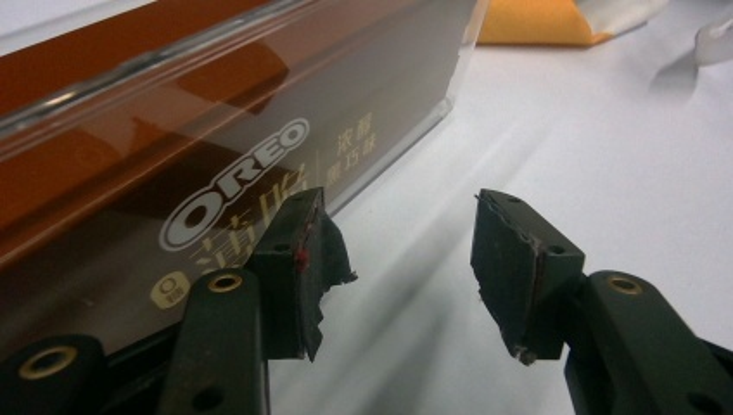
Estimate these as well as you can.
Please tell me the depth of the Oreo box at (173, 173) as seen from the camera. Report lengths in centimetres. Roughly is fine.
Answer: 7cm.
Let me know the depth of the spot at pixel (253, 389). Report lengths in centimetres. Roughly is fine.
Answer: 5cm.
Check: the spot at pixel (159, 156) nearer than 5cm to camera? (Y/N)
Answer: N.
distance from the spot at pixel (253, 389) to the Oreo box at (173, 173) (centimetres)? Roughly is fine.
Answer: 4cm.
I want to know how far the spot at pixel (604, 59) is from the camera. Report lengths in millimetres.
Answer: 213mm.
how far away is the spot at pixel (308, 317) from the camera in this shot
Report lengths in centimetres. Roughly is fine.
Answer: 7cm.
